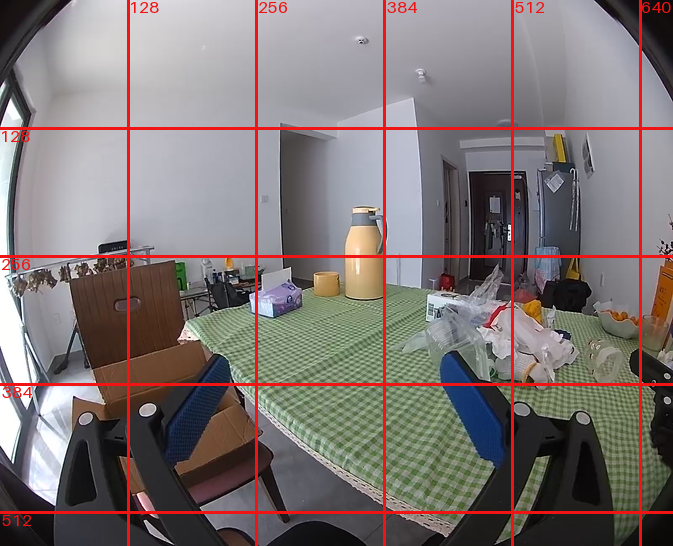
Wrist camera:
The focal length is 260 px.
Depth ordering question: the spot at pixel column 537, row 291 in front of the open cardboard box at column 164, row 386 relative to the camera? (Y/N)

N

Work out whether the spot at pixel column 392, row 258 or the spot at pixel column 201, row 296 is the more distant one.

the spot at pixel column 392, row 258

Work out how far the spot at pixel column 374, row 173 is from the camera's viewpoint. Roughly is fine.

roughly 3.3 meters

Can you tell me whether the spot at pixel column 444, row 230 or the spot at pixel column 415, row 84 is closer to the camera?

the spot at pixel column 415, row 84

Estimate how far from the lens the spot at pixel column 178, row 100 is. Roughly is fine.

roughly 1.9 meters

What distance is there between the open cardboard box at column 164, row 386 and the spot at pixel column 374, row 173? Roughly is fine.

roughly 3.4 meters

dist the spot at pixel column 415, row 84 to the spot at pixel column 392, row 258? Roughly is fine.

roughly 2.3 meters

